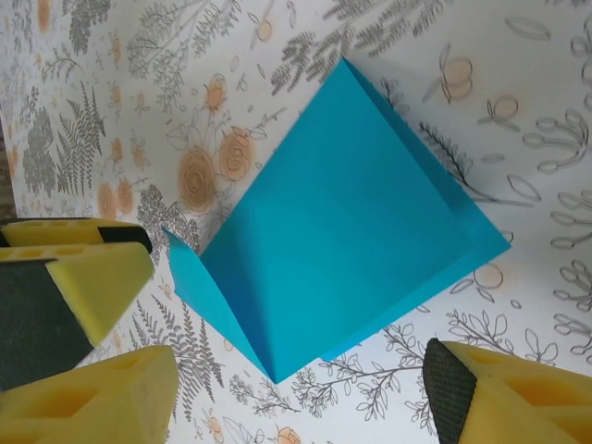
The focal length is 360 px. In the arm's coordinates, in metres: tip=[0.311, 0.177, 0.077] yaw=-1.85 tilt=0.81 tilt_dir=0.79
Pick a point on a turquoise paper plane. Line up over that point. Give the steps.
Turquoise paper plane: at (352, 227)
Going straight down, the gripper lands at: (375, 320)
Error right in the picture: about -0.014 m
Error up in the picture: about 0.029 m
Picture right, in the arm's axes = (cos(yaw), sin(yaw)) = (cos(-1.85), sin(-1.85)) = (-0.276, -0.961)
Picture up, in the arm's axes = (-sin(yaw), cos(yaw)) = (0.961, -0.276)
Move = error right * picture right + error up * picture up = -0.014 * (-0.276, -0.961) + 0.029 * (0.961, -0.276) = (0.032, 0.005) m
Goal = tip + move = (0.311, 0.177) + (0.032, 0.005) = (0.343, 0.182) m
Distance to move = sqrt(0.032^2 + 0.005^2) = 0.032 m
Lined up to begin with (within 0.02 m)? 0.032 >= 0.02, so no
